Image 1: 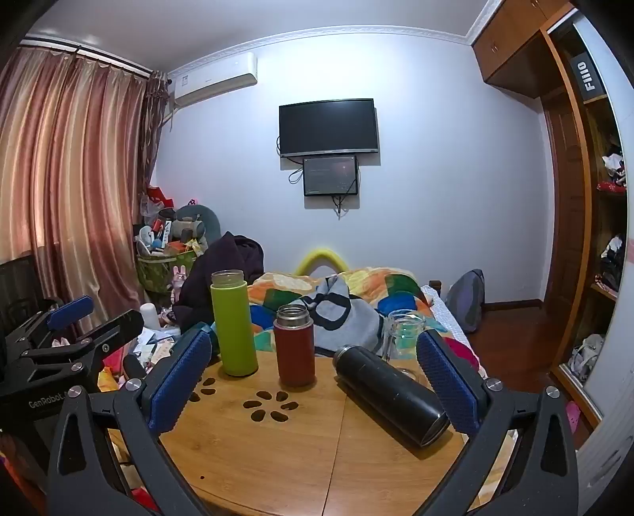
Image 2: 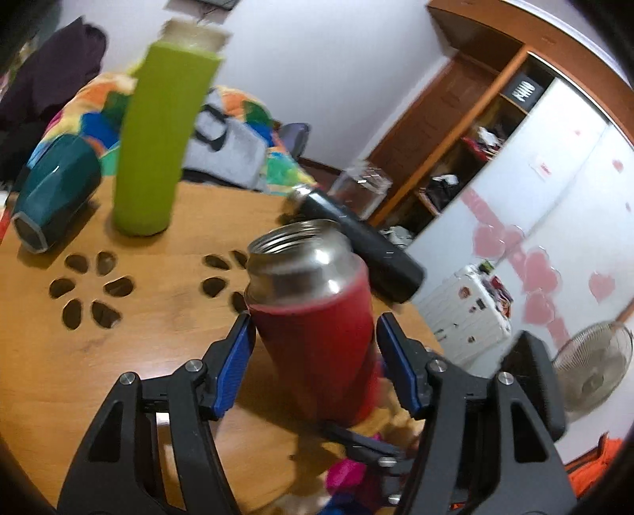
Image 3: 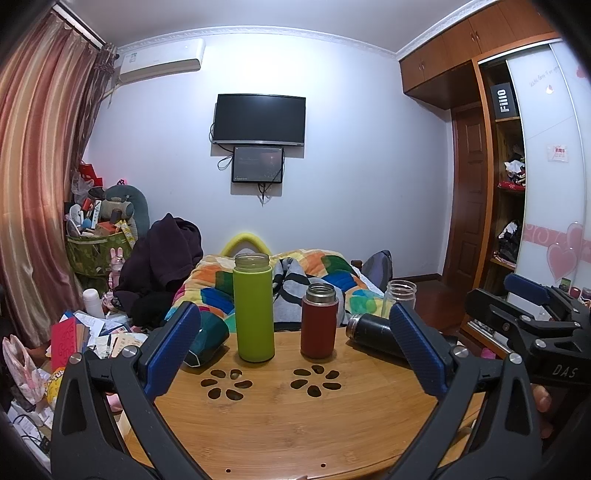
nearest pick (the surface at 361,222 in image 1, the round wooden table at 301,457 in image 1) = round wooden table at 301,457 in image 1
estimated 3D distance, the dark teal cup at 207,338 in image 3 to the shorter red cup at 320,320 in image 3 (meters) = 0.2
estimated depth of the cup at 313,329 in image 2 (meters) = 0.1
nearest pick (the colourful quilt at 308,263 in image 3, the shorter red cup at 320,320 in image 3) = shorter red cup
